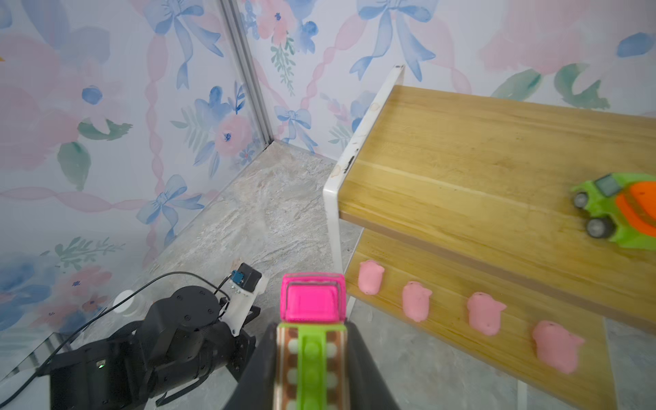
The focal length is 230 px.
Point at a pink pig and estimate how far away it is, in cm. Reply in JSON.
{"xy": [559, 345], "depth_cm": 23.8}
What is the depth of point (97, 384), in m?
0.23
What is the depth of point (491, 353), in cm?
26.1
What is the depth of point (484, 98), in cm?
25.4
